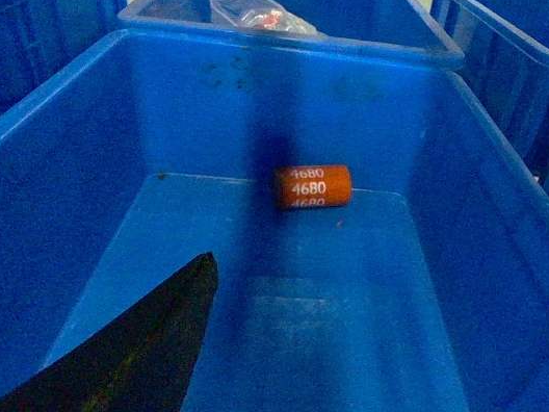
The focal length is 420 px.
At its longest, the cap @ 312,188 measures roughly 8.2 centimeters.
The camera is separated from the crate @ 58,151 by 28.3 centimeters.
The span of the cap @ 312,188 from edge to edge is 4.3 centimeters.
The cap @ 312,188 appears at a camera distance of 43.6 centimeters.
